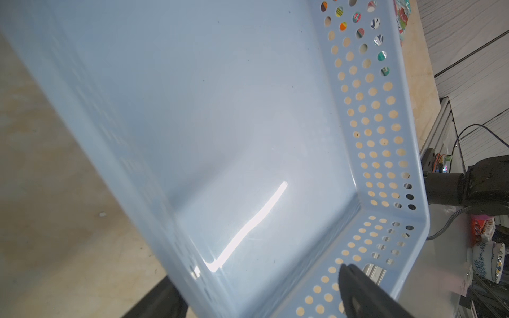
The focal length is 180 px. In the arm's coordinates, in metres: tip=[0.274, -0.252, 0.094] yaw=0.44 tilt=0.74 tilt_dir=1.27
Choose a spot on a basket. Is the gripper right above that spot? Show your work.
Basket: pixel (236, 111)
Spot straight below the gripper: (219, 234)
Offset right in the picture ≈ 0.013 m
Offset up in the picture ≈ 0.101 m
Picture right, in the arm's axes = (cos(yaw), sin(yaw)) = (cos(0.44), sin(0.44)) = (0.905, 0.426)
Picture up, in the arm's axes = (-sin(yaw), cos(yaw)) = (-0.426, 0.905)
Move = offset right * picture right + offset up * picture up = 0.013 * (0.905, 0.426) + 0.101 * (-0.426, 0.905) = (-0.031, 0.097) m
Target = tip + move = (0.274, -0.252) + (-0.031, 0.097) = (0.243, -0.155) m
Length of the move = sqrt((-0.031)^2 + 0.097^2) = 0.102 m
Lined up (within 0.02 m)? 0.102 >= 0.02, so no
